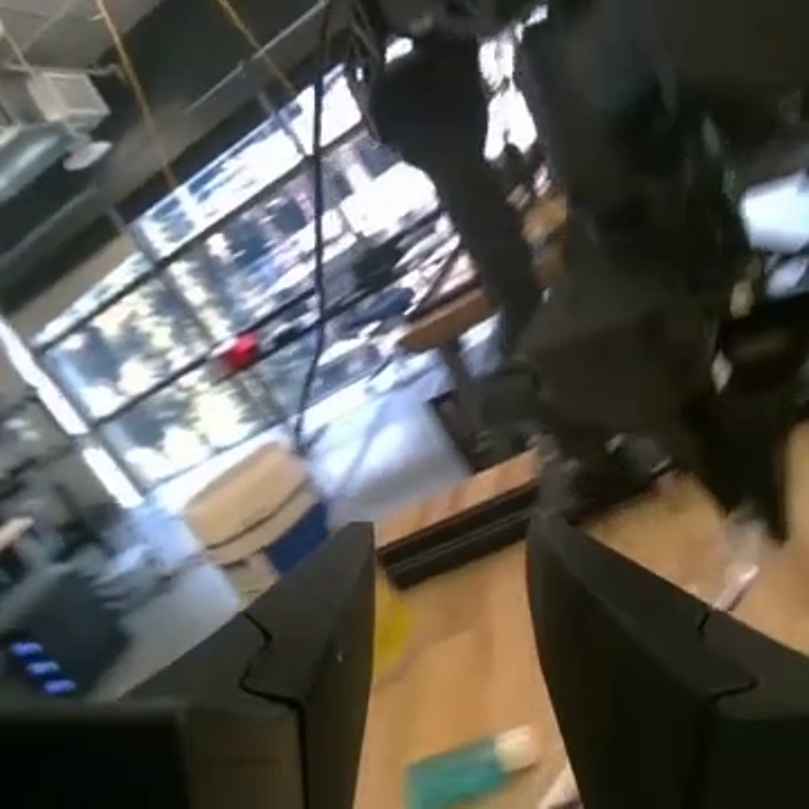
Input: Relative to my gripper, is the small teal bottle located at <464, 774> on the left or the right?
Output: Right.
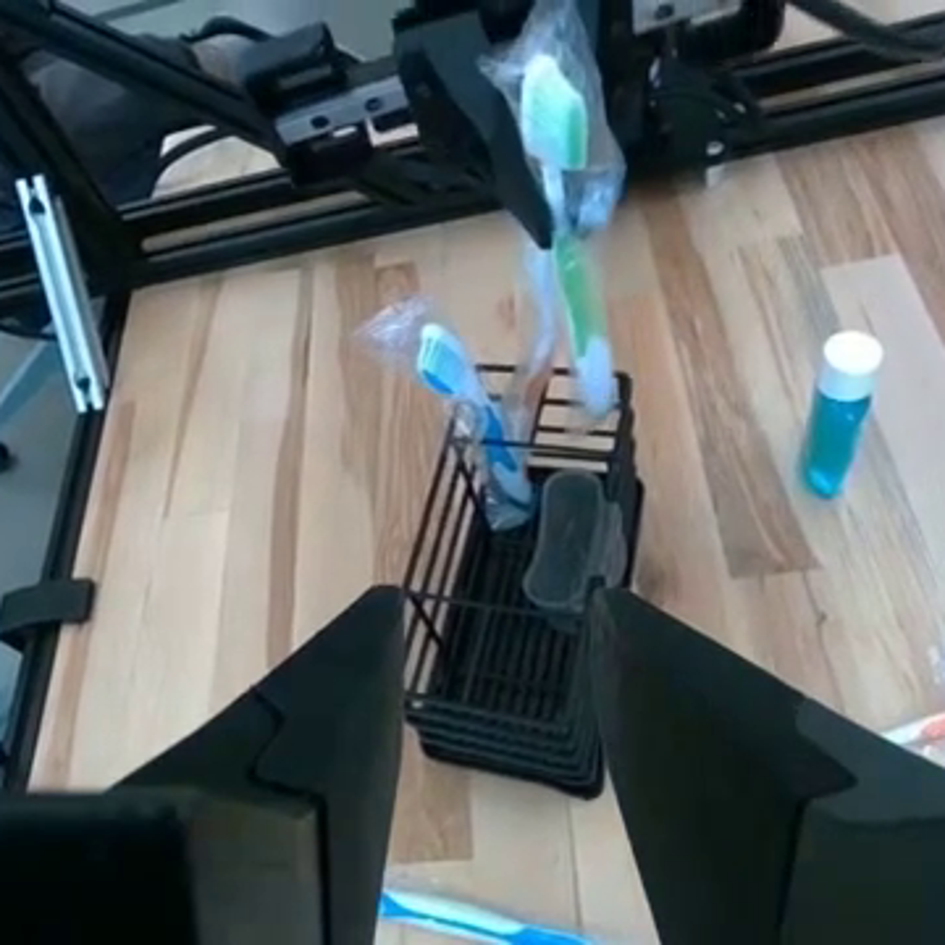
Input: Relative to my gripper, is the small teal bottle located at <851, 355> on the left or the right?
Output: Right.
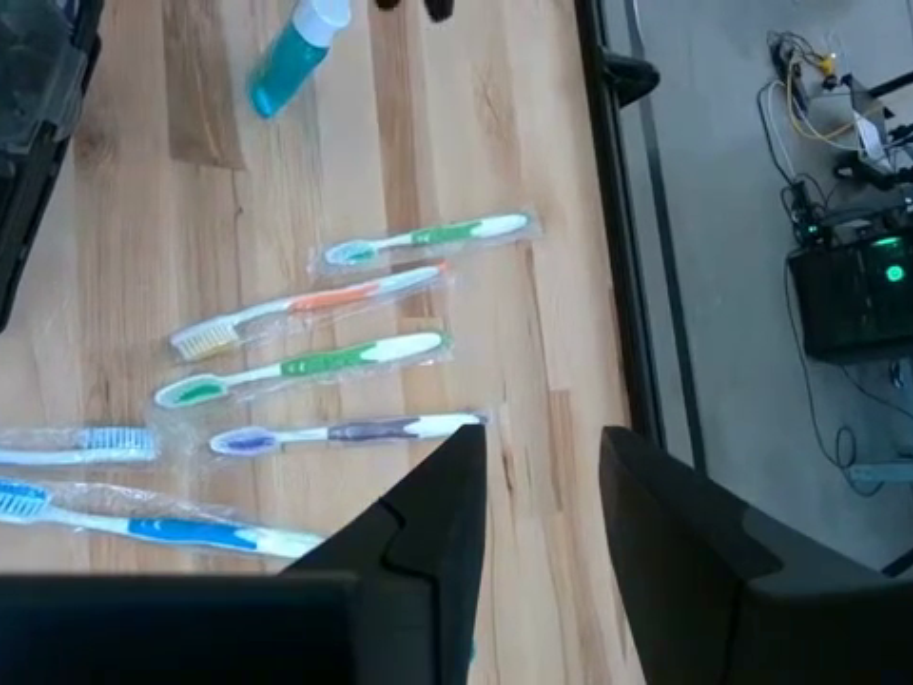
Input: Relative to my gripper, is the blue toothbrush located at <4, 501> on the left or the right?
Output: Left.
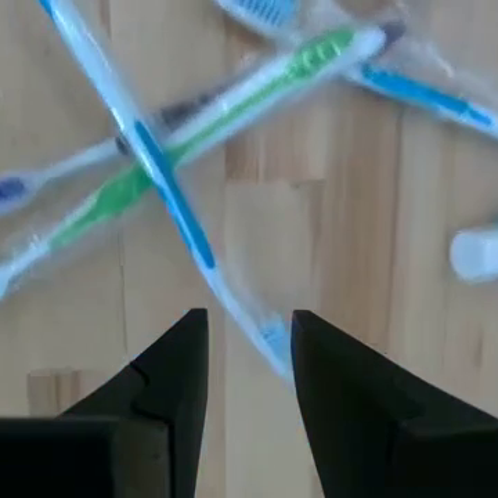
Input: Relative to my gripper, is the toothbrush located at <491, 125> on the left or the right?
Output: Right.
